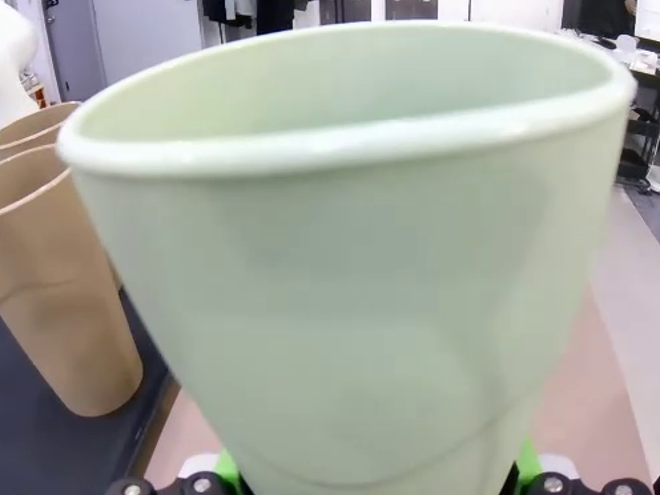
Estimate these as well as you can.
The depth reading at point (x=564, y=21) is 335 cm.
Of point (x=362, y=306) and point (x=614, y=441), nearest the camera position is point (x=362, y=306).
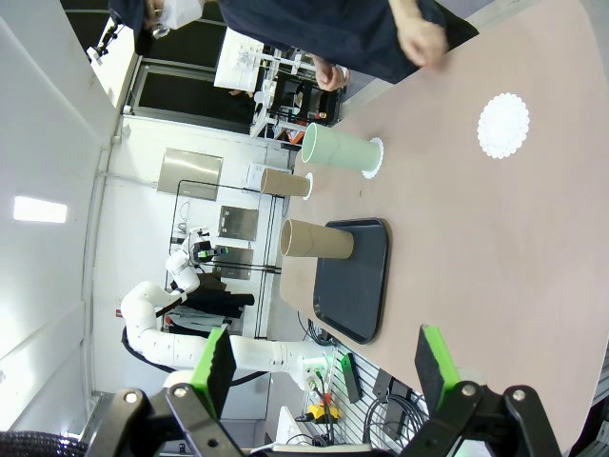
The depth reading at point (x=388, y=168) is 70 cm.
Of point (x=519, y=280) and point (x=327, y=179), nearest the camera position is point (x=519, y=280).
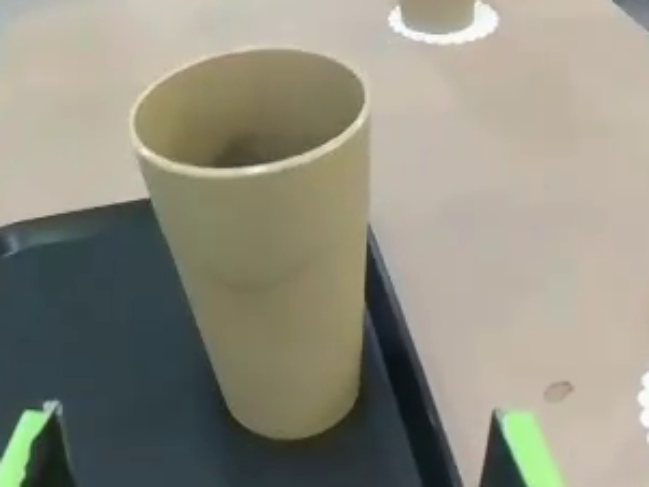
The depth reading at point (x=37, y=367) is 39 cm.
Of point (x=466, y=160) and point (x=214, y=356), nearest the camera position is point (x=214, y=356).
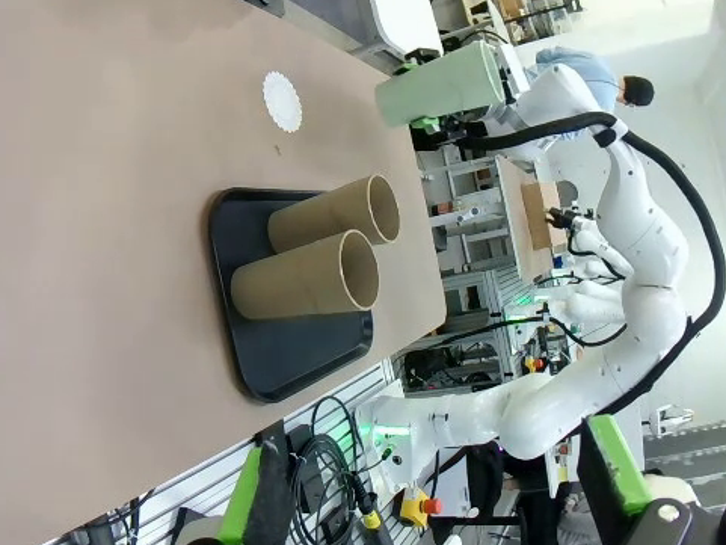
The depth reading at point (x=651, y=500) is 9 cm.
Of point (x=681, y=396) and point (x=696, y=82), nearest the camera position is point (x=696, y=82).
